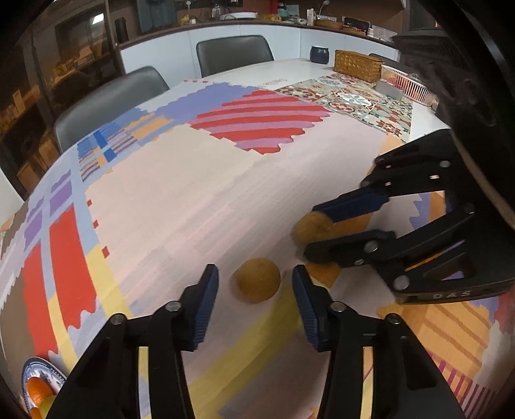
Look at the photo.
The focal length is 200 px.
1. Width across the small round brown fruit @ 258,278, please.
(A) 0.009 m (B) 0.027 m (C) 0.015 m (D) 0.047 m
B
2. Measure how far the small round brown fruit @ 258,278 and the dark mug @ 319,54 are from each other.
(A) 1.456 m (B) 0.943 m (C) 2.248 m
B
